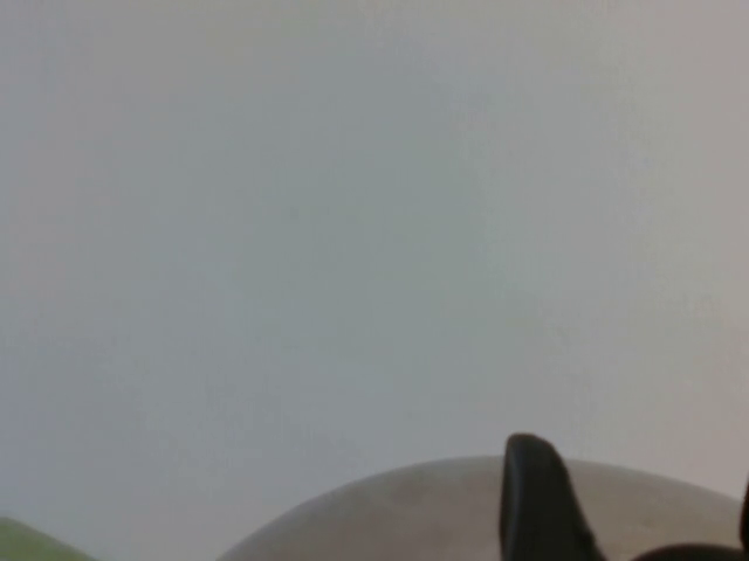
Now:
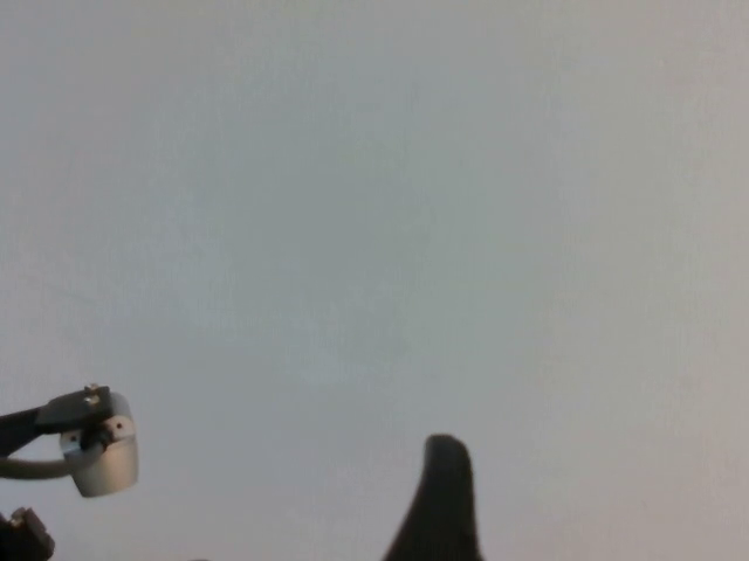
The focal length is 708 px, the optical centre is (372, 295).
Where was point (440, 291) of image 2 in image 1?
[314, 119]
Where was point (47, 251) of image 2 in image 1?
out of view
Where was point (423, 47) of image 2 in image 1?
out of view
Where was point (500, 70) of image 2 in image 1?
out of view
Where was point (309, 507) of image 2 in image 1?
[223, 381]
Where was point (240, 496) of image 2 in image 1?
[147, 383]
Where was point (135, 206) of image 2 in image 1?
out of view
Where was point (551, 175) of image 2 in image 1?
out of view
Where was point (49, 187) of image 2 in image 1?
out of view
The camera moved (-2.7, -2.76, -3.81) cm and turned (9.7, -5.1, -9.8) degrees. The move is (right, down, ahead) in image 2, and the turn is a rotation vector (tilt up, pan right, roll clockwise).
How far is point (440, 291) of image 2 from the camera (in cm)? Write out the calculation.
Same point in image 1: (314, 119)
Lens distortion: small
With the camera's turn undone = (314, 119) rotated by (-9.7, 5.1, 9.8) degrees = (398, 240)
Disparity in y = 240 − 291 = -51 px
Pixels from centre = 240 − 295 = -55 px
Depth = (focal length × move down − pixels from centre × move ahead) ÷ disparity = (708 × (-2.76) − (-55) × (-3.81)) ÷ (-51) = (-1954.08 − 209.55) ÷ (-51) = -2163.63 ÷ (-51) = 42.4 cm
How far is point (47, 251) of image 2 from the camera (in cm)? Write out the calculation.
Same point in image 1: out of view, so can't triangulate
Depth by eye ≈ 48.9 cm
